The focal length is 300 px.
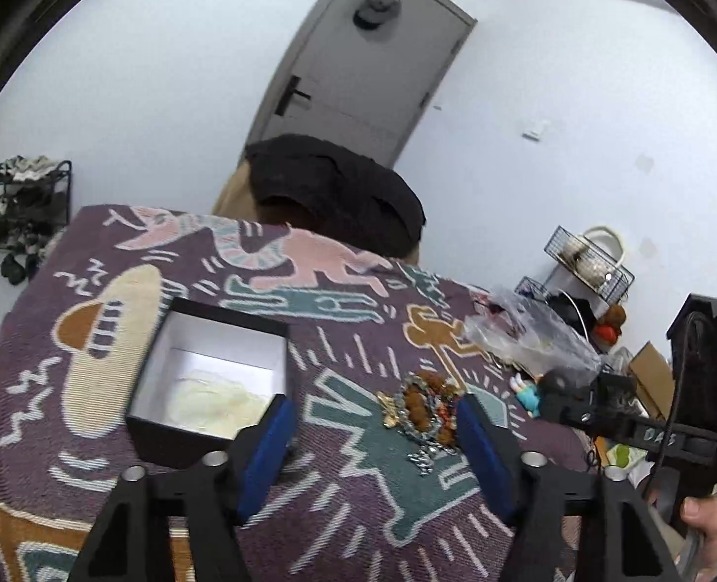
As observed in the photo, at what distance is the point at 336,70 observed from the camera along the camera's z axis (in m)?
1.309

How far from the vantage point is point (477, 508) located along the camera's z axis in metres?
0.216

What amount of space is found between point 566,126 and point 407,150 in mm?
1019

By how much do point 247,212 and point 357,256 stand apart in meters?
0.261

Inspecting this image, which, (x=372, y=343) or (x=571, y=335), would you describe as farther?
(x=571, y=335)

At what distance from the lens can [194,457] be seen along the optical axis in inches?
5.72

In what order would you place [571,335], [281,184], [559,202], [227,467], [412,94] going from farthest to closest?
[412,94] → [559,202] → [281,184] → [571,335] → [227,467]

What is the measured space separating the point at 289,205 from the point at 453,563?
66.2cm

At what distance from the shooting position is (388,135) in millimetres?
1669

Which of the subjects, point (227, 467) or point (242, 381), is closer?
point (227, 467)

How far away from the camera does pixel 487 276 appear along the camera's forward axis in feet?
3.680

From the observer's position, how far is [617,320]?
23.35 inches

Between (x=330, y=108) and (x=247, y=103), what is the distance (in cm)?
45.5

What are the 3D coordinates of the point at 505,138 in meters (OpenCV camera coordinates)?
(0.631, -0.688, 1.094)

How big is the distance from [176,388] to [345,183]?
60.6 centimetres

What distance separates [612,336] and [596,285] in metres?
0.153

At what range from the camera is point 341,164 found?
0.693m

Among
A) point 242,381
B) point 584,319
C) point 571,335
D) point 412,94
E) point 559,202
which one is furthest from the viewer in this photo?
point 412,94

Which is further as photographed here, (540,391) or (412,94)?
(412,94)

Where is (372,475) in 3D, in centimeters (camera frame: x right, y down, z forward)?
(1.0, 15.4, 21.8)

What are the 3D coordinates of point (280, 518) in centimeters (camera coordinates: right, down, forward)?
(-5.6, 15.3, 15.8)

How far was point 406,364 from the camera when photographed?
0.371 m

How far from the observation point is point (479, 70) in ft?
4.050
